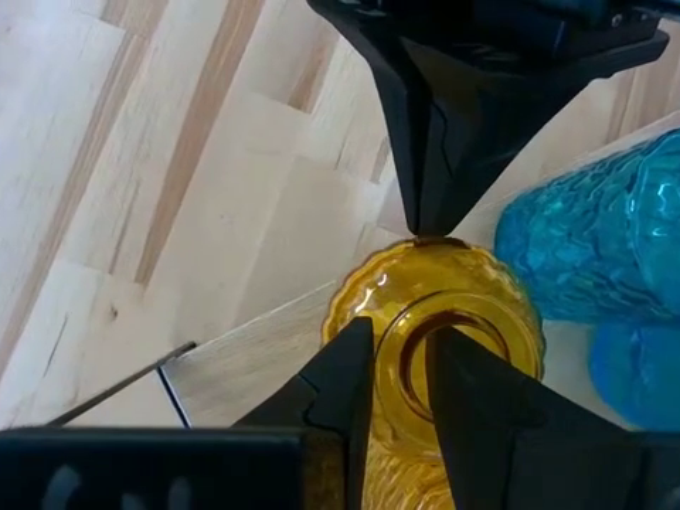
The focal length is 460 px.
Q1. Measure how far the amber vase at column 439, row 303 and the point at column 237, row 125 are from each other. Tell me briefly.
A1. About 172 millimeters, straight-line.

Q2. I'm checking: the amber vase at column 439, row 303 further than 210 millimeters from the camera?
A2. No

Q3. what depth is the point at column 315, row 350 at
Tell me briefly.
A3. Roughly 191 millimeters.

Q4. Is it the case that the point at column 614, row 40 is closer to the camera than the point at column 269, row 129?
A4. Yes

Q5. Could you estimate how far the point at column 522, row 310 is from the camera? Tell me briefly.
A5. Close to 113 millimeters.

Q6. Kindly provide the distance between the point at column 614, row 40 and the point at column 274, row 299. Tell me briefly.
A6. roughly 182 millimeters

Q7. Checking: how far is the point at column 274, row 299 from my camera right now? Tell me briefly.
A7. Its depth is about 234 millimeters.

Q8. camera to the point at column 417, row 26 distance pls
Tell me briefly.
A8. Close to 98 millimeters.

